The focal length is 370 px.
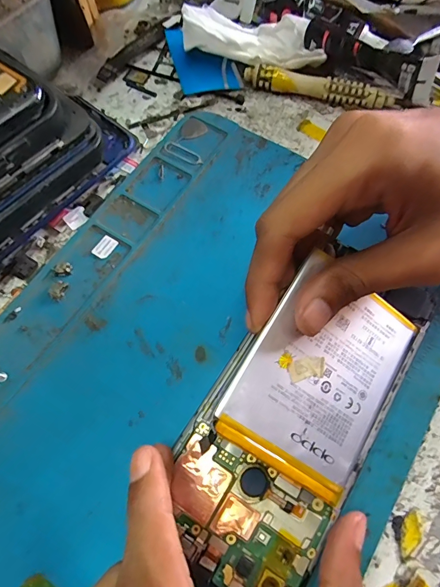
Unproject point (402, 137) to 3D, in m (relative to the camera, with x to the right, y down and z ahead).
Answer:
(0.057, -0.048, 0.112)

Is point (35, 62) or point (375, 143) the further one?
point (35, 62)

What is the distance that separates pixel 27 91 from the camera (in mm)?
161

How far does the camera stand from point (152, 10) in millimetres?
278

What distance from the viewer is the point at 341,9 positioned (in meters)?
0.245

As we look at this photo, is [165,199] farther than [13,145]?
Yes

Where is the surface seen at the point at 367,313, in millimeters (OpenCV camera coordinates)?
(66, 9, 158)

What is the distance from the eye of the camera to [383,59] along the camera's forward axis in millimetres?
216

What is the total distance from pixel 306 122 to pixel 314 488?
0.206 m

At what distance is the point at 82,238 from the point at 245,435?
0.135 metres

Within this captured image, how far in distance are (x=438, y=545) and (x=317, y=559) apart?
0.171 ft

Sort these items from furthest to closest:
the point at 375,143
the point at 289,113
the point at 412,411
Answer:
1. the point at 289,113
2. the point at 412,411
3. the point at 375,143

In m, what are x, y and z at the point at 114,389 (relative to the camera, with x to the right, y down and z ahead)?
(-0.048, 0.045, 0.175)

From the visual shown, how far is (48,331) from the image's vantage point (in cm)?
18.7

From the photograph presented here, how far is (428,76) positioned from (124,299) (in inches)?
8.36

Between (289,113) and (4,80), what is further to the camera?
(289,113)

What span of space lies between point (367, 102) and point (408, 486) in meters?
0.217

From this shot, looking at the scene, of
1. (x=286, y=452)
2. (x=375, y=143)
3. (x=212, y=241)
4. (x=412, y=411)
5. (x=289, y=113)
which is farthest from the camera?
(x=289, y=113)

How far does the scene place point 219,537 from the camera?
5.58 inches

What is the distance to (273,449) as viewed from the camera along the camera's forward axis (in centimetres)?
13.7

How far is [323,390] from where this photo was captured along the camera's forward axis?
147mm

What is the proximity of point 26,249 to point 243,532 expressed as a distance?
17.3cm

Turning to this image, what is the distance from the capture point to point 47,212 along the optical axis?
0.205 meters
